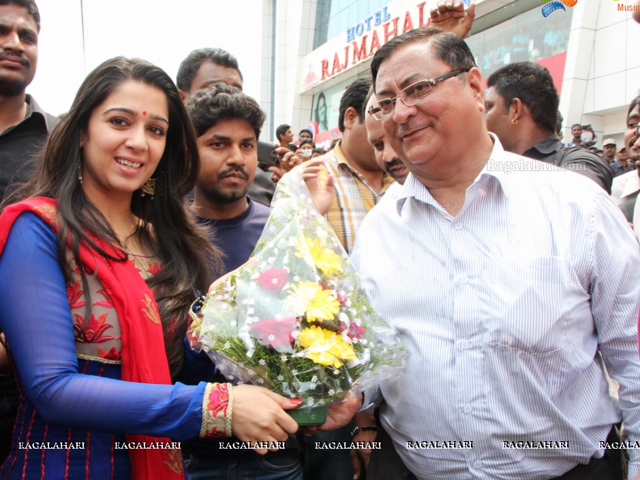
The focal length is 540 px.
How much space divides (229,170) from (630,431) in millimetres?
1962

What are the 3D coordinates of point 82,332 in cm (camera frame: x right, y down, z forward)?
(-74, 29, 165)

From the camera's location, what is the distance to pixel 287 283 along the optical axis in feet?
5.16

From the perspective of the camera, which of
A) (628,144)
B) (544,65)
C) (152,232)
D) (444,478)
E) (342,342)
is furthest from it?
(544,65)

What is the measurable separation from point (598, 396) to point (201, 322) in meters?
1.32

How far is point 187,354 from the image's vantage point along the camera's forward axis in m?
2.01

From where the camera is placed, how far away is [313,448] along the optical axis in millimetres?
2550

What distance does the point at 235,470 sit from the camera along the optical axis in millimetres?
2018

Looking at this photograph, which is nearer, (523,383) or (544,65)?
(523,383)

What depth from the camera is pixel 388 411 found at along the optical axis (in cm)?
198

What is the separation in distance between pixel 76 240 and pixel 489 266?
136cm

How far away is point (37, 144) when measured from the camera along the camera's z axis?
2.77m

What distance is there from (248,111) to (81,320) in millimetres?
1515

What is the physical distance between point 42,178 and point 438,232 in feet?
4.78

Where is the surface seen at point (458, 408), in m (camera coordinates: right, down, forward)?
(0.45, 0.55, 1.79)

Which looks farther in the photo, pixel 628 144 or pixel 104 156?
pixel 628 144

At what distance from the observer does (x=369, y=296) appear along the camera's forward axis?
6.62 ft

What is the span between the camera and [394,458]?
201 centimetres

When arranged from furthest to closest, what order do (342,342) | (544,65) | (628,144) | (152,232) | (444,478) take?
(544,65), (628,144), (152,232), (444,478), (342,342)

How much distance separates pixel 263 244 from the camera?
176 cm

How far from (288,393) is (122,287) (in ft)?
2.12

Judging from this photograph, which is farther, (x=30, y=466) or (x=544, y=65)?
(x=544, y=65)

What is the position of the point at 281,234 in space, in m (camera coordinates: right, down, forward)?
(-0.12, -0.02, 1.69)
